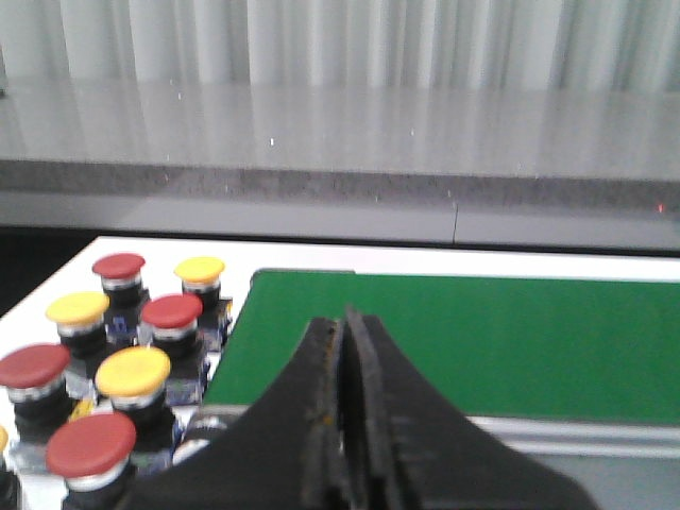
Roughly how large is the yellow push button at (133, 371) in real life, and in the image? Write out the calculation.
Real size ≈ 3.9 cm
Edge pixels: (97, 371), (169, 371)
Size in the image = 169 - 97 = 72 px
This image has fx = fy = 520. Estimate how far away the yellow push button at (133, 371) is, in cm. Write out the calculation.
Distance = focal length * real size / size in the image = 520 * 3.9 / 72 = 28.2 cm
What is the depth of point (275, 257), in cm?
57.4
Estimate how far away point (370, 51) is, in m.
1.096
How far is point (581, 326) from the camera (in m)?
0.338
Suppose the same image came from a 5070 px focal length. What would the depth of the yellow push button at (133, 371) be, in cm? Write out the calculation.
Distance = focal length * real size / size in the image = 5070 * 3.9 / 72 = 274.6 cm
